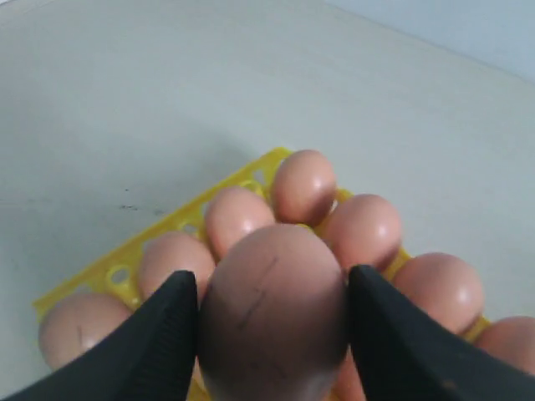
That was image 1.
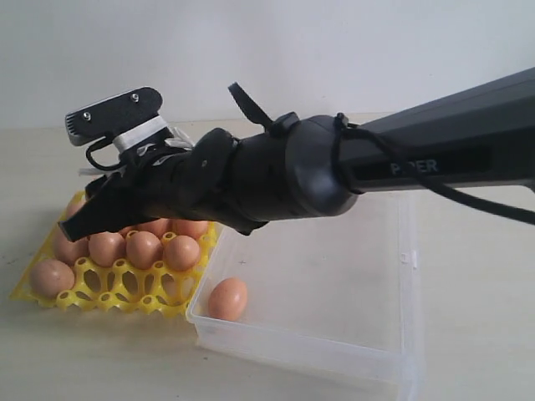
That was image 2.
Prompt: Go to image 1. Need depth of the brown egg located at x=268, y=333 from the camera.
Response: Approximately 9.4 centimeters.

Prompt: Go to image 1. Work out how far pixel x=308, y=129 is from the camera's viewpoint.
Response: Approximately 37.4 centimeters.

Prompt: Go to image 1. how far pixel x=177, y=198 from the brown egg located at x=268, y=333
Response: Approximately 24.8 centimeters.

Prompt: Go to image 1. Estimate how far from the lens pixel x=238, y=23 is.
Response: Approximately 49.0 centimeters.

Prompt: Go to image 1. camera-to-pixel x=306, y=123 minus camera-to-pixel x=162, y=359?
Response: Approximately 29.4 centimeters.

